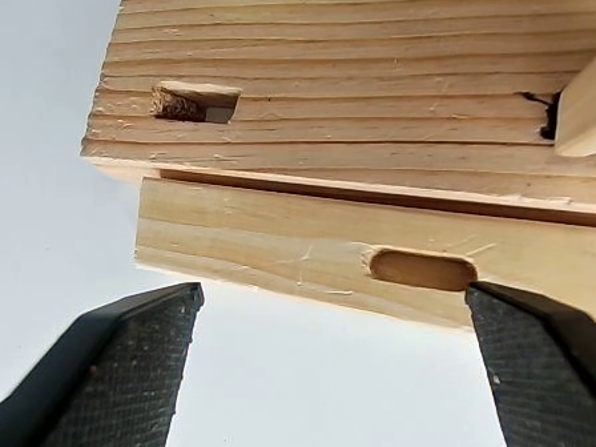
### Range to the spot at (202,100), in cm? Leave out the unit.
16.0

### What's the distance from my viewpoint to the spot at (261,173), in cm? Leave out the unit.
13.5

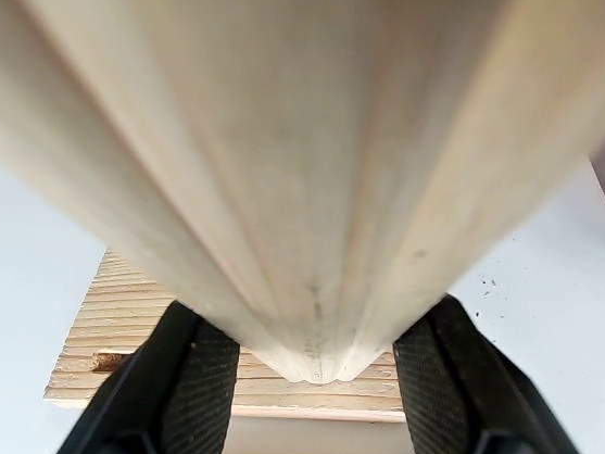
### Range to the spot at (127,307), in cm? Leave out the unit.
17.1

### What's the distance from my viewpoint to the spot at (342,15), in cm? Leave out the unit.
3.8

